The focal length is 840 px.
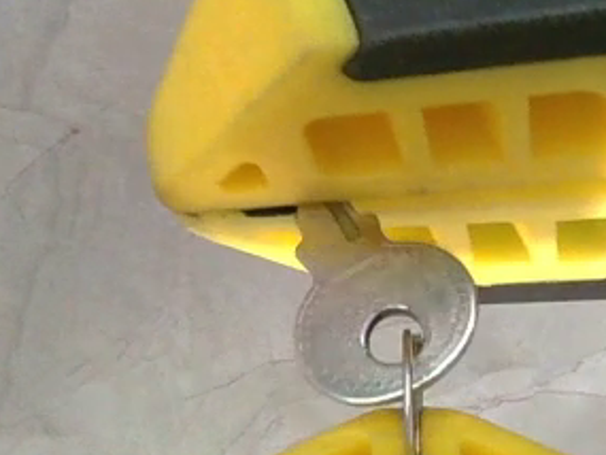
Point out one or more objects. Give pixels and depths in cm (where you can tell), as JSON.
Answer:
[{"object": "silver key", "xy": [388, 324], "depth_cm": 9.8}, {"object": "thin key ring", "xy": [409, 388]}]

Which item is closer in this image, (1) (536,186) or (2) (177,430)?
(1) (536,186)

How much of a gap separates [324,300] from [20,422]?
0.537ft

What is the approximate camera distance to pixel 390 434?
0.085 m

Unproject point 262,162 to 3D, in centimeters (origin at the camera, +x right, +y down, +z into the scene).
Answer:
(-0.4, -0.7, 9.1)

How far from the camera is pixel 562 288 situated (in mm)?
106

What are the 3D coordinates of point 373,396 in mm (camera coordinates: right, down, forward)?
(8, 18, 94)

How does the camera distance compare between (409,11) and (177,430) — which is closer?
(409,11)

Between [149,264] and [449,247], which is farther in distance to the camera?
[149,264]

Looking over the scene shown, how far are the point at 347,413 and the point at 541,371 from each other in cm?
6.6

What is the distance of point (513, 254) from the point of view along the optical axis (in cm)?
10.0

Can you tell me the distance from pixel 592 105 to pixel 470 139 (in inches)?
0.52

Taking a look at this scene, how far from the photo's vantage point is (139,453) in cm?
23.9

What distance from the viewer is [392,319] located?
9.7 cm

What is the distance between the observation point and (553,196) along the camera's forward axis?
3.54 inches

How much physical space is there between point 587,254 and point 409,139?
0.030 metres

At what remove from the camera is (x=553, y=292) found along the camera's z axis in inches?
4.21

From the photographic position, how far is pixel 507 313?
0.275 meters
